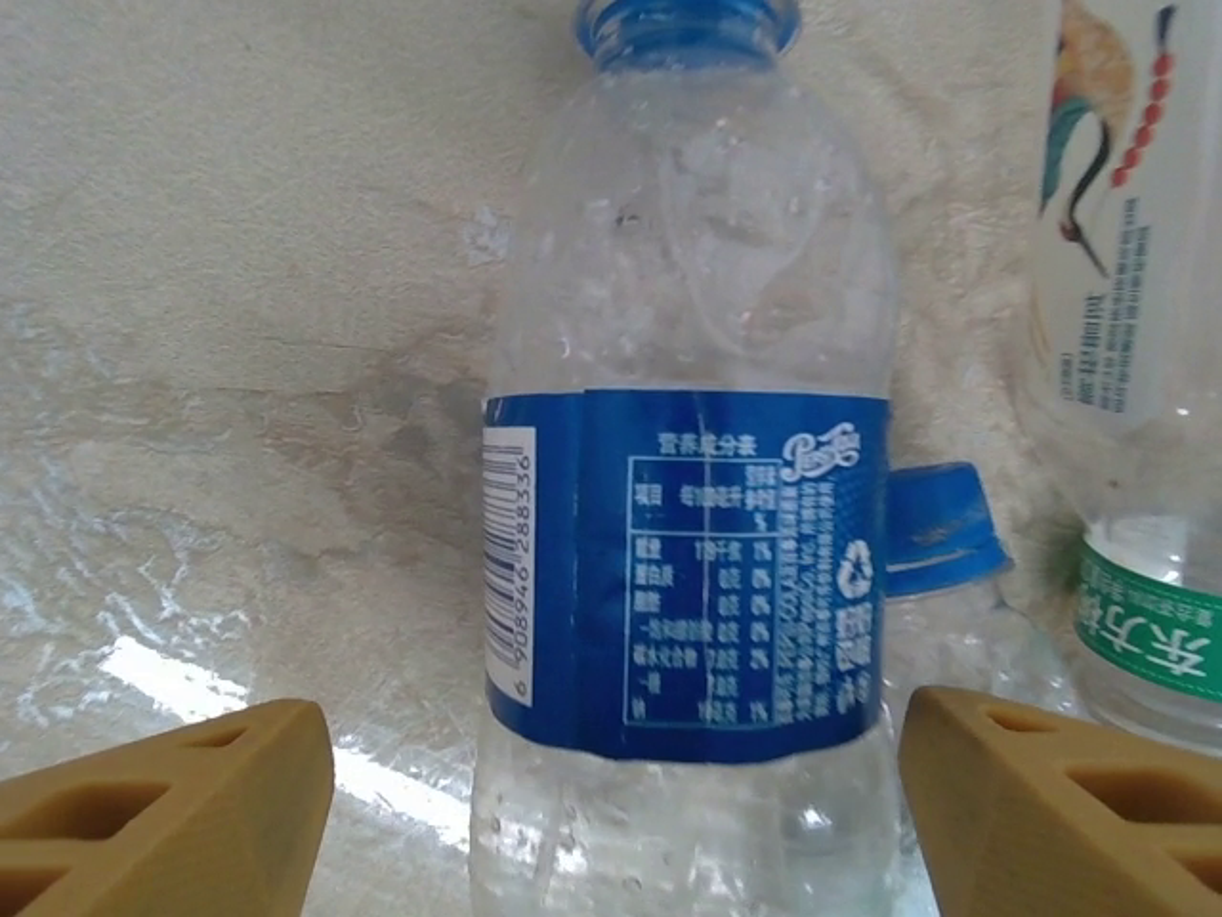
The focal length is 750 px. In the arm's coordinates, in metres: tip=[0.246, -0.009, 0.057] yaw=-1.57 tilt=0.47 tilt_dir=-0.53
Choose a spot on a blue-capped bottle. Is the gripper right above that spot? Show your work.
Blue-capped bottle: pixel (697, 587)
Spot straight below the gripper: (550, 630)
Gap right in the picture ≈ 0.006 m
Gap up in the picture ≈ 0.020 m
Picture right, in the arm's axes = (cos(yaw), sin(yaw)) = (cos(-1.57), sin(-1.57)) = (0.001, -1.000)
Picture up, in the arm's axes = (-sin(yaw), cos(yaw)) = (1.000, 0.001)
Move = gap right · picture right + gap up · picture up = 0.006 · (0.001, -1.000) + 0.020 · (1.000, 0.001) = (0.020, -0.006) m
Goal = tip + move = (0.246, -0.009) + (0.020, -0.006) = (0.266, -0.015) m
Length of the move = √(0.020² + (-0.006)²) = 0.021 m
Lined up (within 0.02 m)? 0.021 ≥ 0.02, so no
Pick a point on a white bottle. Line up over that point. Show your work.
White bottle: pixel (1121, 367)
Spot straight below the gripper: (550, 630)
Gap right in the picture ≈ 0.102 m
Gap up in the picture ≈ 0.048 m
Picture right, in the arm's axes = (cos(yaw), sin(yaw)) = (cos(-1.57), sin(-1.57)) = (0.001, -1.000)
Picture up, in the arm's axes = (-sin(yaw), cos(yaw)) = (1.000, 0.001)
Move = gap right · picture right + gap up · picture up = 0.102 · (0.001, -1.000) + 0.048 · (1.000, 0.001) = (0.048, -0.102) m
Goal = tip + move = (0.246, -0.009) + (0.048, -0.102) = (0.294, -0.111) m
Length of the move = √(0.048² + (-0.102)²) = 0.113 m
Lined up before moving (within 0.02 m)? 0.113 ≥ 0.02, so no
